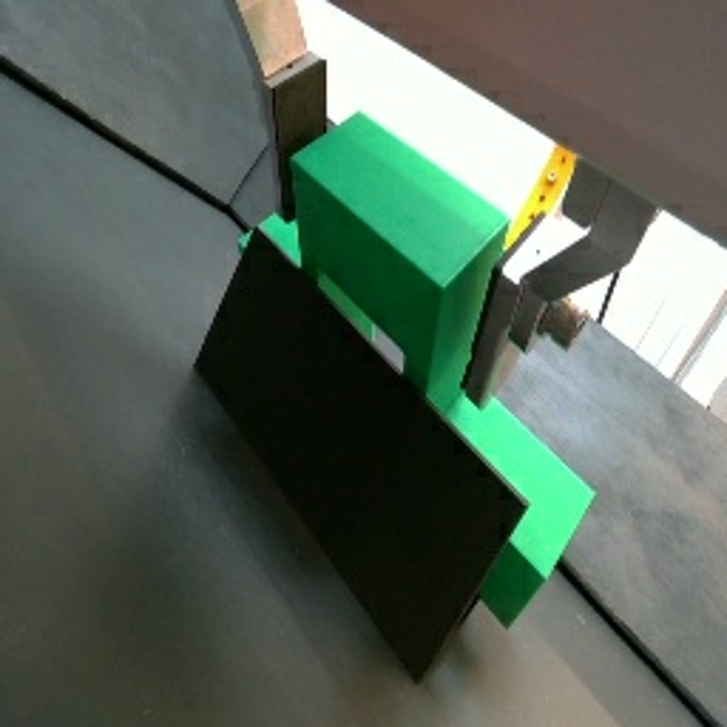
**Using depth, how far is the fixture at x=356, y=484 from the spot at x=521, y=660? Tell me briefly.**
Roughly 9.8 cm.

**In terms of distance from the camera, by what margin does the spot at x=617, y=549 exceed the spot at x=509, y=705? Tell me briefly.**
17.4 cm behind.

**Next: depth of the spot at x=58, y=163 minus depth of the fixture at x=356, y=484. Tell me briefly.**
by 11.1 cm

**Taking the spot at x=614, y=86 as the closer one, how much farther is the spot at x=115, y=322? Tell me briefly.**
Close to 8.9 cm.

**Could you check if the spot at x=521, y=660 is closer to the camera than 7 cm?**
No.

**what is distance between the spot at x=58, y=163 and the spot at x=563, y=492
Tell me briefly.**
approx 28.5 cm

